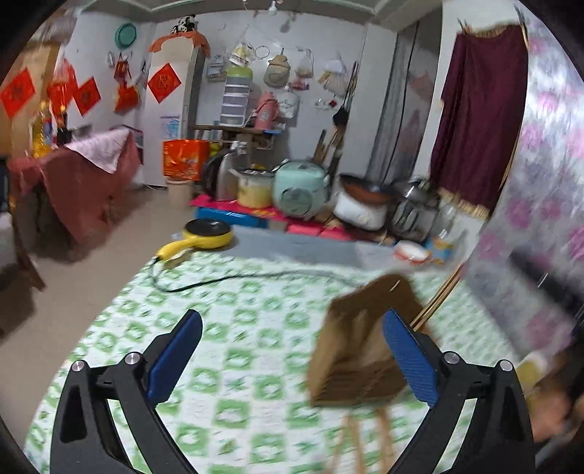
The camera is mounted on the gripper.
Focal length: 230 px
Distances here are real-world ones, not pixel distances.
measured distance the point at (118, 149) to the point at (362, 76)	217.6 cm.
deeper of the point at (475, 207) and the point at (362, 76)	The point at (362, 76).
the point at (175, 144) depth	157.4 cm.
